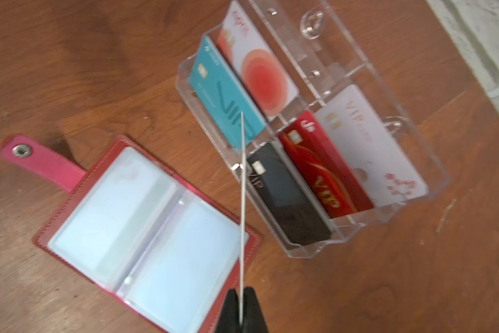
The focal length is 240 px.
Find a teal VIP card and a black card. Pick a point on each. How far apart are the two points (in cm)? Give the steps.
Teal VIP card: pixel (221, 93), depth ≈ 21.5 cm
Black card: pixel (300, 219), depth ≈ 20.6 cm
Offset across the image ≈ 12.4 cm
Depth offset = 21.5 - 20.6 = 0.9 cm
Straight-line distance = √(offset across the image² + depth offset²) = √(12.4² + 0.9²) = 12.4 cm
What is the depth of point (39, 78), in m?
0.217
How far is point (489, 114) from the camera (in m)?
0.342
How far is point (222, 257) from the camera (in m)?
0.211
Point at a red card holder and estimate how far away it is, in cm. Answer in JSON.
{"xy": [22, 151], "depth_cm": 18.2}
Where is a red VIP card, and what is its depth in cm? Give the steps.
Pixel: (316, 158)
Edges: (293, 123), (354, 213)
Size in the image = √((354 - 293)² + (213 - 123)²) = 109 px
True size ≈ 8.4 cm
Depth = focal length × true size / size in the image = 240 × 8.4 / 109 = 18.5 cm
